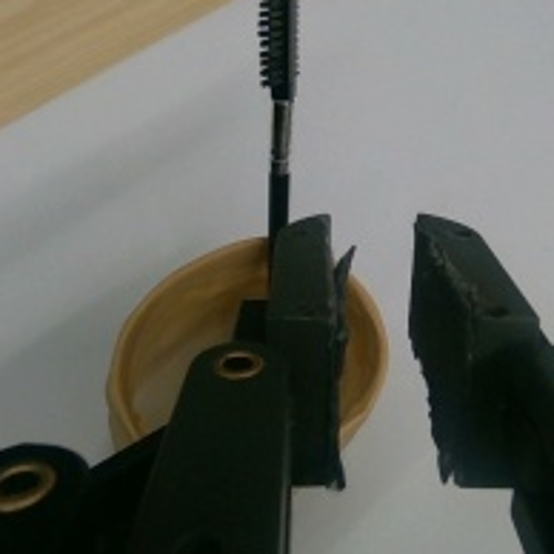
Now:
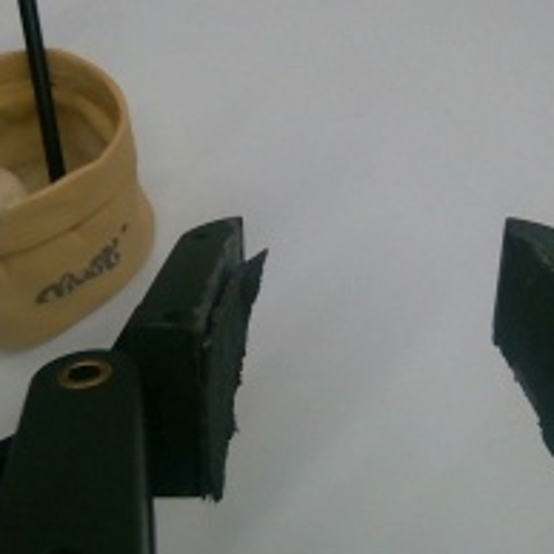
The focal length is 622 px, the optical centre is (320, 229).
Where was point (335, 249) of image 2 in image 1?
hidden
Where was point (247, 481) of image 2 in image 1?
out of view
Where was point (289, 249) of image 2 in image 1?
hidden
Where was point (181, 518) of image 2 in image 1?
out of view
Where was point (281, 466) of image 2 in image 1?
out of view
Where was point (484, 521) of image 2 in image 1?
out of view
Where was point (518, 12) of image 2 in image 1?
out of view
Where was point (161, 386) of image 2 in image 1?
on the gripper
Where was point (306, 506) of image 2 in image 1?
out of view
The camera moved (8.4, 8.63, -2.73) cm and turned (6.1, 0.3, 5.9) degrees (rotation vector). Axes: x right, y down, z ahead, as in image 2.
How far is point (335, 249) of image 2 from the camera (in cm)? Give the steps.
In image 1: hidden, so can't triangulate
Estimated depth ≈ 27.7 cm
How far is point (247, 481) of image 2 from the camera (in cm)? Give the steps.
In image 1: out of view, so can't triangulate
Estimated depth ≈ 21.8 cm
